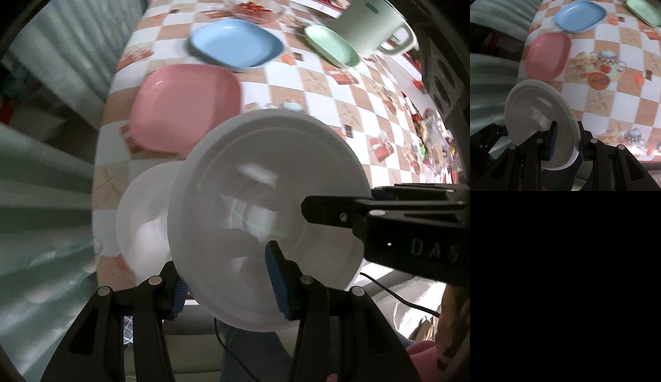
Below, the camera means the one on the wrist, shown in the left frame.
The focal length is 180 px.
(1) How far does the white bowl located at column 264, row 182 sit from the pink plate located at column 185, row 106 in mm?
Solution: 170
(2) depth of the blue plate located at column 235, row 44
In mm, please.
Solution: 235
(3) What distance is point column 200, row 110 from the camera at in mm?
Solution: 221
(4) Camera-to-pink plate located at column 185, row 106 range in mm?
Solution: 217
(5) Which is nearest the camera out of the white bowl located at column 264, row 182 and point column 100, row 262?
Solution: white bowl located at column 264, row 182
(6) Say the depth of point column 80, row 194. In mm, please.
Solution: 487
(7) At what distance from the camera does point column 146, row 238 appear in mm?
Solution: 182
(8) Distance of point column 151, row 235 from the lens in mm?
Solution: 192
